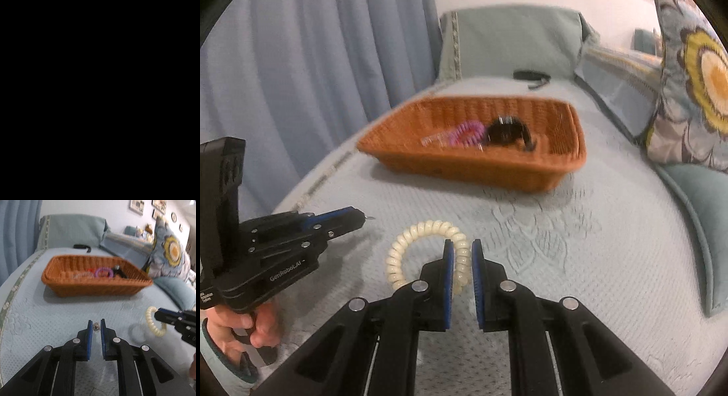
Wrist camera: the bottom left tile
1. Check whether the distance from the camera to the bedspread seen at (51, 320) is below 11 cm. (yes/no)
No
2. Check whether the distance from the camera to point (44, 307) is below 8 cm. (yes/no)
No
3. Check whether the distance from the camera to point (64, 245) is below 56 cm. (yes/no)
No
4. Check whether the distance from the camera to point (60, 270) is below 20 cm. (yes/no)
No
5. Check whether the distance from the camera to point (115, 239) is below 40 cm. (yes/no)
No
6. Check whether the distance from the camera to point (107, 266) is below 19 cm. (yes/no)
No
